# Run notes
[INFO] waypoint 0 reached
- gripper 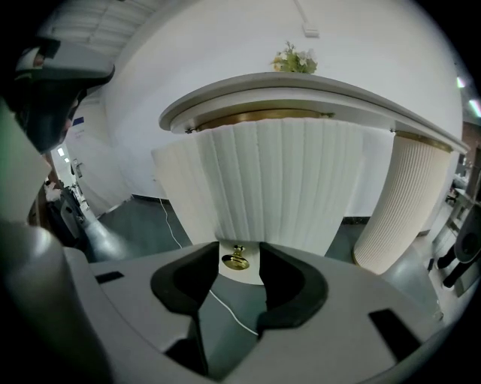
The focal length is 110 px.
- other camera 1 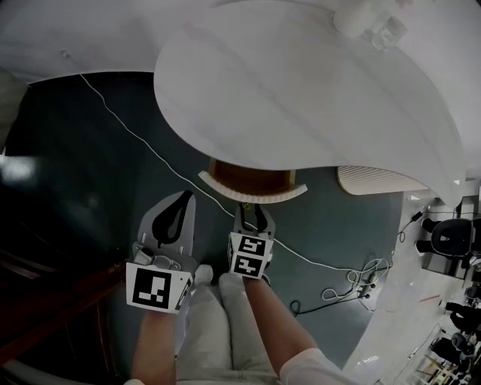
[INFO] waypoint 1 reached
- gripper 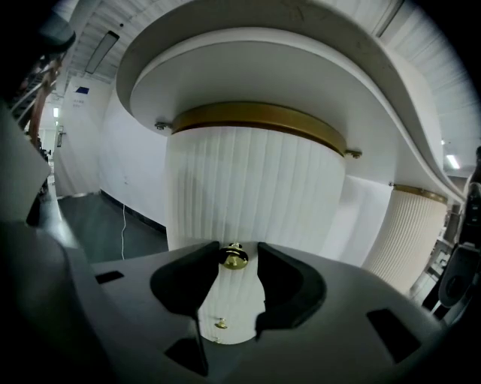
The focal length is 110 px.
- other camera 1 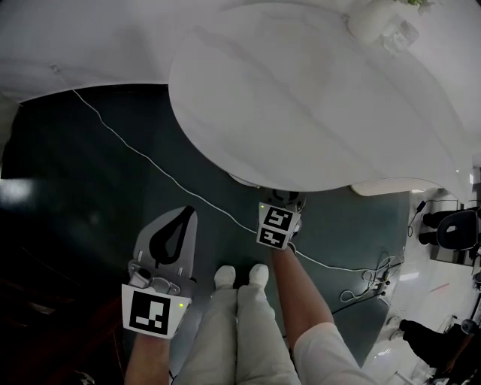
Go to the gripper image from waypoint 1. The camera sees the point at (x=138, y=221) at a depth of 0.96 metres.
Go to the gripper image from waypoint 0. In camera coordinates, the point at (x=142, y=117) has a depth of 0.91 metres.
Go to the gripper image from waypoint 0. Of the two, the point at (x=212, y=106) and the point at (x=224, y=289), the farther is the point at (x=224, y=289).
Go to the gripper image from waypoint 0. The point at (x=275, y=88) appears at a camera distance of 0.11 metres.
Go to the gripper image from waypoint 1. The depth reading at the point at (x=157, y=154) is 0.81 metres.
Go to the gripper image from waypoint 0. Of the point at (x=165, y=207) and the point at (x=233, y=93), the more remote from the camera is the point at (x=165, y=207).
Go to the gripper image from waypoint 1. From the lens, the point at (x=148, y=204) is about 0.93 metres away.
